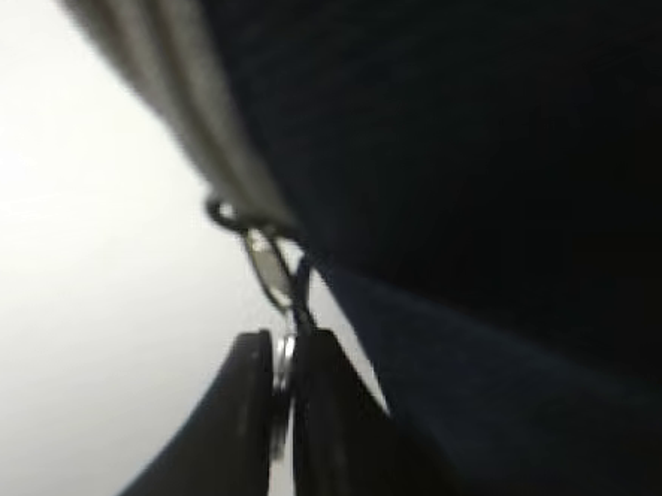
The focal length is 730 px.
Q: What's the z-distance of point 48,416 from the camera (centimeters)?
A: 19.1 centimeters
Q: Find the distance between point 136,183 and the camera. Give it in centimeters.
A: 22.8 centimeters
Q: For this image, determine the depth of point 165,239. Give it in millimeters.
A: 214 millimeters
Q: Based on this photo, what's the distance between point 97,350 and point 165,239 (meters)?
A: 0.037 meters
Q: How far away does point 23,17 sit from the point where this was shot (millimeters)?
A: 290 millimeters
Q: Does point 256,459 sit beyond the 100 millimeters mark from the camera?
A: no
